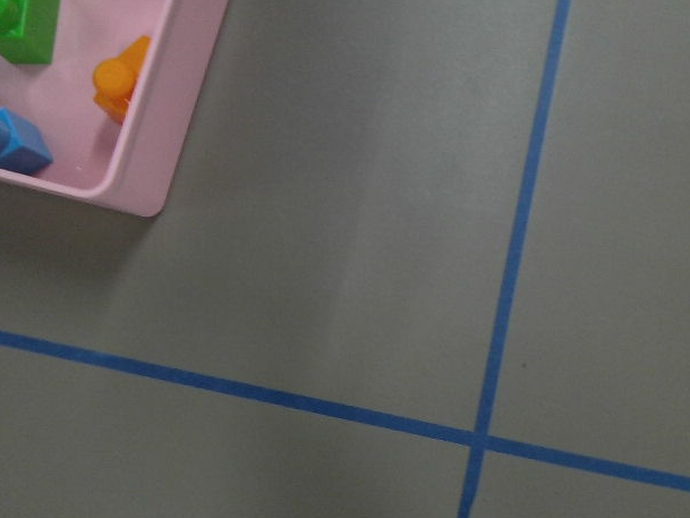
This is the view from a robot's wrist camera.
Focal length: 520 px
How much farther into the scene does the point at column 527, row 426 lie than the point at column 142, row 92?
approx. 7.6 cm

Along the viewing direction, how far away is the point at column 591, row 220?
approx. 38.1 cm

Estimate the camera's range to the point at column 434, row 495.
approx. 35.6 cm

please estimate depth for the point at column 595, row 383
approx. 36.6 cm

What's the camera's distance to the point at column 133, row 42?
approx. 39.6 cm

How far would I have to move to get from the point at column 595, row 383 to the point at column 527, row 426 in a straight line?
approx. 5.7 cm

How distant is the point at column 277, row 316 from the point at column 591, row 220?
approx. 23.8 cm

Distance from camera to the point at column 277, row 316: does it exceed 90 cm? True or false?
false

